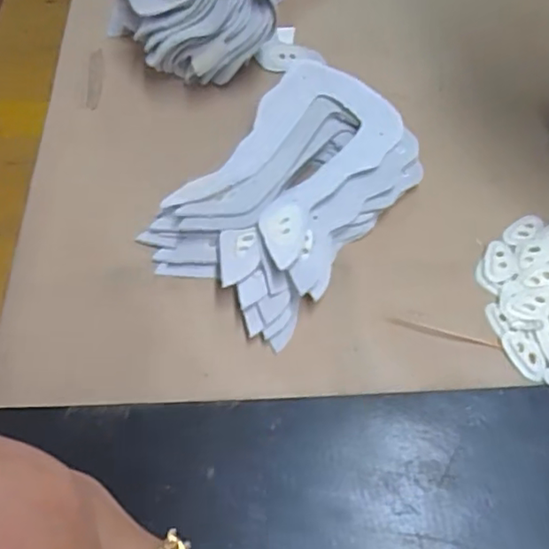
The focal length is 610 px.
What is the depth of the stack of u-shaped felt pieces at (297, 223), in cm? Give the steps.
Edge pixels: (356, 77), (191, 278)
True size ≈ 13.9 cm
Size in pixels = sqrt((356 - 191)^2 + (278 - 77)^2) = 260 px
Distance from the camera = focal length * true size / size in pixels = 610 * 13.9 / 260 = 32.6 cm
